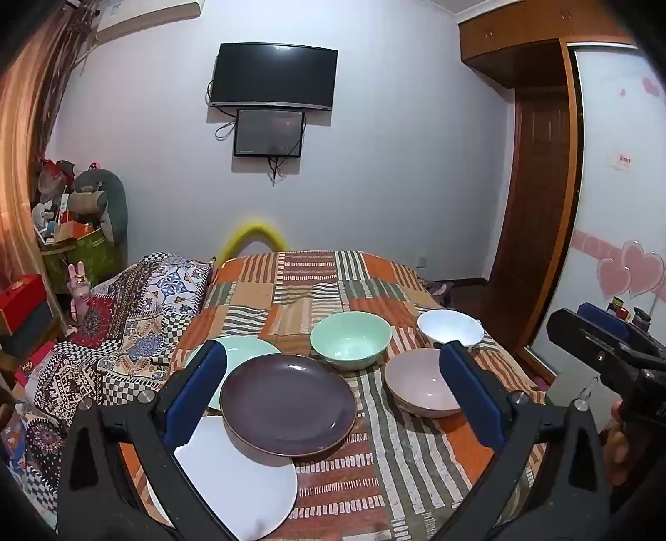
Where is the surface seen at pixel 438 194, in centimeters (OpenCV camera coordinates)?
(80.3, -57.8, 179.1)

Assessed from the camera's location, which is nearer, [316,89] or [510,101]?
[316,89]

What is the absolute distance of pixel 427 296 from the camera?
814 millimetres

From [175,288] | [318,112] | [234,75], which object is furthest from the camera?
[318,112]

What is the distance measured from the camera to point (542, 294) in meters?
1.087

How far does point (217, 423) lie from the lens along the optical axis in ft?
0.925

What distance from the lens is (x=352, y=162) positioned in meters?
1.534

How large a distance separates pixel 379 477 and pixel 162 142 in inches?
68.99

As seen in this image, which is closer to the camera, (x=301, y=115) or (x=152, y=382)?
(x=152, y=382)

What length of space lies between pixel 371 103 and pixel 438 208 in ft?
3.063

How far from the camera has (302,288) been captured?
0.775 metres

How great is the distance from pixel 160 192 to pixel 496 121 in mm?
2705

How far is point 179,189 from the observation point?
1.300 m

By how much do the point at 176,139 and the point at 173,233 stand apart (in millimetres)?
594

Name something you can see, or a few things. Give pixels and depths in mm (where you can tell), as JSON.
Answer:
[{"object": "TV", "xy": [273, 77], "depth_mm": 1134}, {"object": "dark purple plate", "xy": [287, 406], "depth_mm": 324}, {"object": "bedspread", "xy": [416, 458], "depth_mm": 250}, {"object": "wooden door", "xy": [537, 187], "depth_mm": 1541}, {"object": "patterned pillow", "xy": [137, 316], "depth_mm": 584}, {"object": "white plate", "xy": [242, 487]}]

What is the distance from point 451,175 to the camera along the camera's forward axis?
5.761ft

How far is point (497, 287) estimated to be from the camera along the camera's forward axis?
206.3 cm

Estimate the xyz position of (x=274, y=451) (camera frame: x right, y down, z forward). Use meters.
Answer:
(-0.071, 0.216, 0.241)
